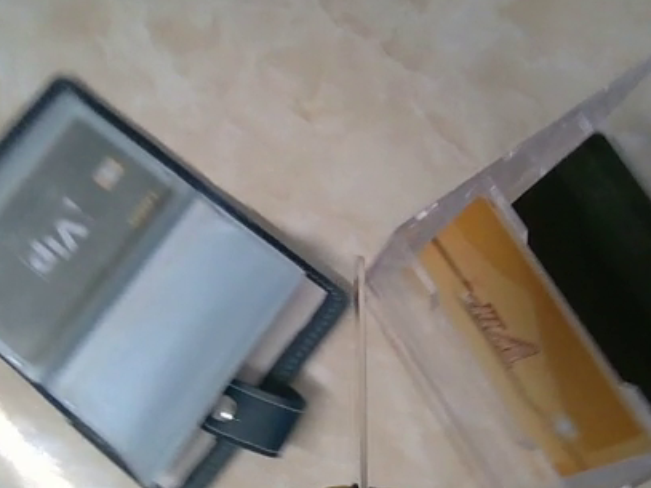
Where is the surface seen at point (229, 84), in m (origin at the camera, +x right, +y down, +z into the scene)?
(-0.040, -0.066, 0.270)

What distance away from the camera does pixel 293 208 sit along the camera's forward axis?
0.254 meters

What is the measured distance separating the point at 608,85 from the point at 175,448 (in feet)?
0.710

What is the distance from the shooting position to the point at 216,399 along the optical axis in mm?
223

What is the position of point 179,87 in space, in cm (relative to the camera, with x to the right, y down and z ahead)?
(-6.1, -6.5, 27.3)

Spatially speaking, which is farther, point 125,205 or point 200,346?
point 125,205

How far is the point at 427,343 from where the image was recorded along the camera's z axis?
234mm

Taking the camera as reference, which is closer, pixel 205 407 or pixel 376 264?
pixel 205 407

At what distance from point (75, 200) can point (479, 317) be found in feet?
0.532

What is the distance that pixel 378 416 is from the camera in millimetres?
231

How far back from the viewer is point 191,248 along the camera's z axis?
24.4cm

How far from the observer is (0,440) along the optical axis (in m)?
0.248

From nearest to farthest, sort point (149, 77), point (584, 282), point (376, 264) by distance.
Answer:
point (584, 282)
point (376, 264)
point (149, 77)

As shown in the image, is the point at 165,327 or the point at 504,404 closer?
the point at 504,404

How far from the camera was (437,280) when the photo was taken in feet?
0.724

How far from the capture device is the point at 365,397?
9.19 inches

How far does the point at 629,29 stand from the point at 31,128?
0.247m

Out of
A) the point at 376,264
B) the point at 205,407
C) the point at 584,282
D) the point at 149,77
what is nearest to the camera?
the point at 584,282

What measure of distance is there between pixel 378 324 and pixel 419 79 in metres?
0.101

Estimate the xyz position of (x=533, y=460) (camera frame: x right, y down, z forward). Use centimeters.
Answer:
(7.5, 7.8, 21.9)

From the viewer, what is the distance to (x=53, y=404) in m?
0.242

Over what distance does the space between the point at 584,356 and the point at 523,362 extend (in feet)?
0.079

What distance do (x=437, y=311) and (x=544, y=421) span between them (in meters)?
0.057
